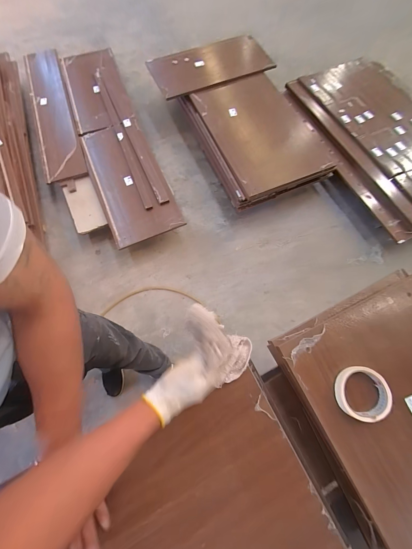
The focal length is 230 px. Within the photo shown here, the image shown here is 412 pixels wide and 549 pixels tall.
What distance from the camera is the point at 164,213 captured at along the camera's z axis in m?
1.25

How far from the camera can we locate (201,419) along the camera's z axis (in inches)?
17.59

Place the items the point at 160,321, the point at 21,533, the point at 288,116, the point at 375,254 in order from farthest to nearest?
the point at 288,116 → the point at 375,254 → the point at 160,321 → the point at 21,533

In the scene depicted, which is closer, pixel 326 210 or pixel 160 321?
pixel 160 321

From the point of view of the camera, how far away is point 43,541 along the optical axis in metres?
0.21

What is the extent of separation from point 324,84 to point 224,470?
7.123 ft

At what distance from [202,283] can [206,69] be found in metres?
1.40

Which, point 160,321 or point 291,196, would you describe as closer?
point 160,321

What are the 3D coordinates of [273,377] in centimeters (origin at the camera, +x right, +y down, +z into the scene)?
(16.0, 24.5, 54.1)

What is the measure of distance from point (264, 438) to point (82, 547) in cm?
33.5

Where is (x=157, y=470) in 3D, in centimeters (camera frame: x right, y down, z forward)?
(-8.8, 35.7, 41.5)

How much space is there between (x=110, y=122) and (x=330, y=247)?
1.55m

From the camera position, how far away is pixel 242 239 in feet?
4.49

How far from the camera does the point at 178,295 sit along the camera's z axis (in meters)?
1.26

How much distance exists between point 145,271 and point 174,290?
0.672 feet

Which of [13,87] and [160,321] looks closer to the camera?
[160,321]

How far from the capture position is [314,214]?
1426 millimetres

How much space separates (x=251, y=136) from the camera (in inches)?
54.85

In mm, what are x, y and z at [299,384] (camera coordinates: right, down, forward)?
(182, 216, 446)

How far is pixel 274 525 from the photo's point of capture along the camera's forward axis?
38.5 centimetres

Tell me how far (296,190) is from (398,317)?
1.17 metres

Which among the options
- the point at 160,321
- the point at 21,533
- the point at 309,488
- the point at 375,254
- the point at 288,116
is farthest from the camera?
the point at 288,116

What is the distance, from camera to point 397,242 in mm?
1259
